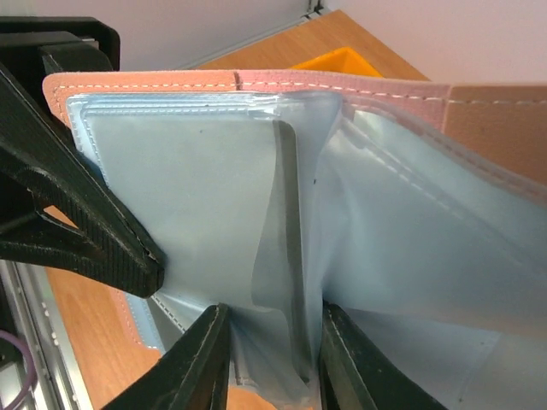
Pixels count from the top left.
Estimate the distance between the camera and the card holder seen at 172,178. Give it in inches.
Approximately 3.1 in.
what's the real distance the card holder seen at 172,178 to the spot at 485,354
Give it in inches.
Approximately 3.6 in.
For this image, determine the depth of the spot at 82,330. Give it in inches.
Approximately 15.9 in.
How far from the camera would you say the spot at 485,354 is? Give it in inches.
Approximately 3.4 in.
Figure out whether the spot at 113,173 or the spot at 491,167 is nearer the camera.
The spot at 491,167.
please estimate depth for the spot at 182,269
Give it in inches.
Approximately 3.6 in.
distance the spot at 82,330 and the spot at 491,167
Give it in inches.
Approximately 18.3 in.
